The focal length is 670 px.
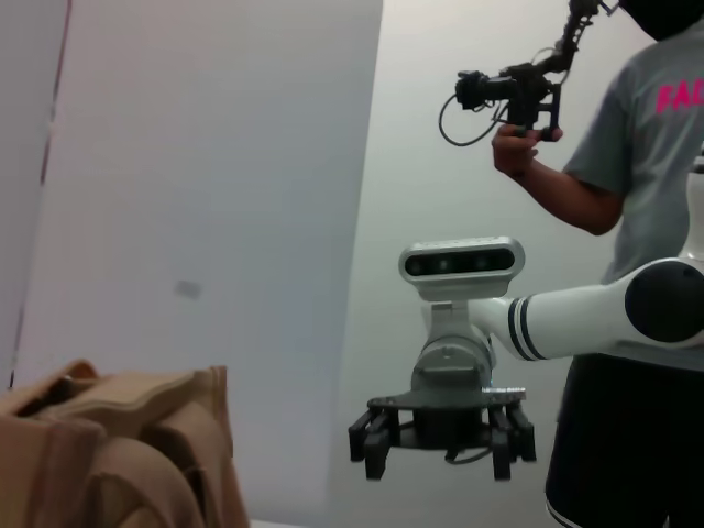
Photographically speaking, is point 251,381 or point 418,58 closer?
point 251,381

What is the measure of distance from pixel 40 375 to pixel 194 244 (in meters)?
0.26

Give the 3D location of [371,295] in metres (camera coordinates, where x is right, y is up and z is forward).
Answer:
(0.081, -0.087, 2.043)

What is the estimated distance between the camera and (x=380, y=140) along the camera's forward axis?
6.862 feet

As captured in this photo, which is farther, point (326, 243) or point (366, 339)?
point (366, 339)

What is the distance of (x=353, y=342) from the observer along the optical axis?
2033 millimetres

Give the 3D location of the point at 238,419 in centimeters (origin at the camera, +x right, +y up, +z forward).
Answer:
(-13.7, -19.7, 86.4)

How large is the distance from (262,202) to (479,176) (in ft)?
4.35

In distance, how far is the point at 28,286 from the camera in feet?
2.86

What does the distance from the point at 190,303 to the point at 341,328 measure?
0.20 m

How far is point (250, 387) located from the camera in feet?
2.85

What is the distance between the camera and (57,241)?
88.0cm

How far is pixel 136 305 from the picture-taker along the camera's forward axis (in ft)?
2.87

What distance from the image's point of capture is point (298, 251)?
2.886ft

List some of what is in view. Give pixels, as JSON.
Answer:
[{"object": "person", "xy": [627, 165]}]

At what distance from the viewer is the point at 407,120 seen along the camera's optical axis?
2104 mm

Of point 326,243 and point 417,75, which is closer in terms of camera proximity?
point 326,243

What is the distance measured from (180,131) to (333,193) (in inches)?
8.61
